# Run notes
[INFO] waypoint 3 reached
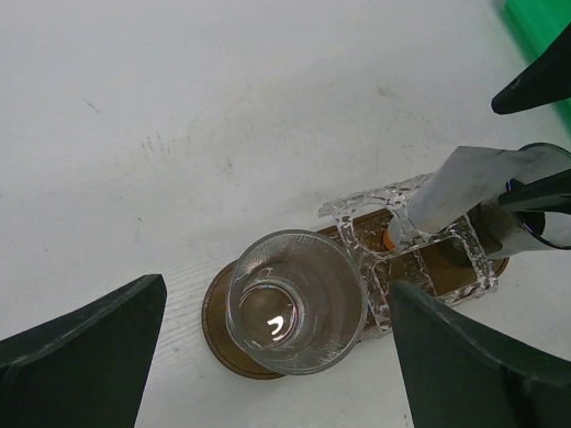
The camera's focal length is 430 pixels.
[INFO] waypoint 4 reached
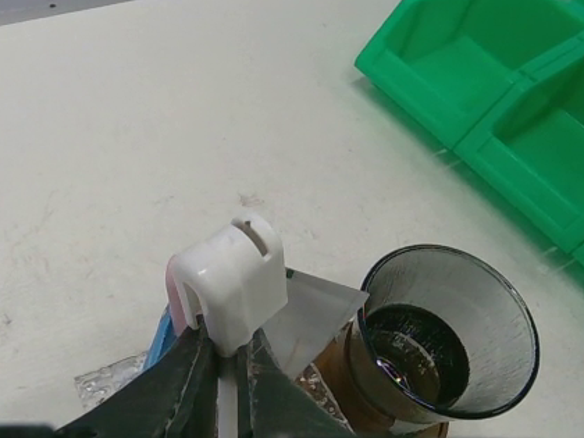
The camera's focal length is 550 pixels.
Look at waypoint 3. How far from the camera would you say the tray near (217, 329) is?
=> about 327 millimeters
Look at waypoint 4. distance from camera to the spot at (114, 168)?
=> about 419 millimeters
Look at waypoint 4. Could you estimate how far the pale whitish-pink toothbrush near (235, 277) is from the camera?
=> about 114 millimeters
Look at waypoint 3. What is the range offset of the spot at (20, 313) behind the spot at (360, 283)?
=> about 75 millimeters
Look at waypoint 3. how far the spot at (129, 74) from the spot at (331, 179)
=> about 216 millimeters
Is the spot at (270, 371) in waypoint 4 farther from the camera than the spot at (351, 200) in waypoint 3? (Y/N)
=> N
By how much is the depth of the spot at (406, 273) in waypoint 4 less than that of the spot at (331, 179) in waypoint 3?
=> 156 millimeters
